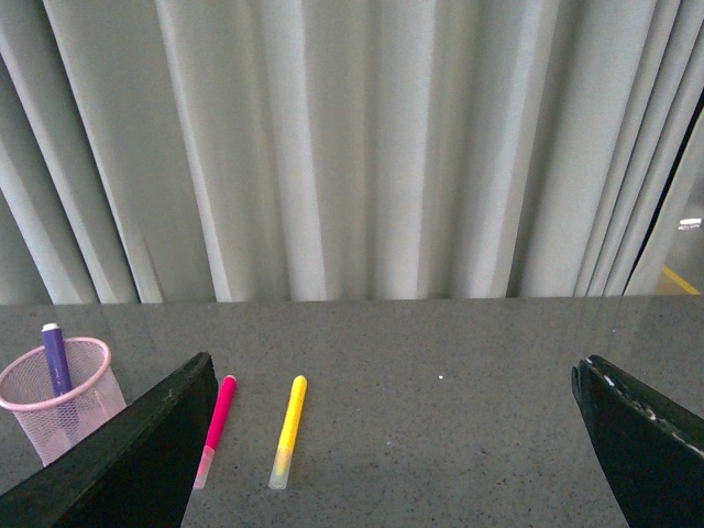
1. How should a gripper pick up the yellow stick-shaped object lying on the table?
Grip gently across its middle
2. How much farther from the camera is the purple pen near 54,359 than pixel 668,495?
About 31.0 cm
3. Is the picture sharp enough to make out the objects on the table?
Yes, the objects on the table are reasonably sharp and easy to make out.
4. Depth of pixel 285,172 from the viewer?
About 59.0 cm
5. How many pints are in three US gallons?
24 US pints
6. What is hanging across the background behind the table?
It is a pale grey curtain with vertical folds.
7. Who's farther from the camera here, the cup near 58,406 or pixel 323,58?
Pixel 323,58
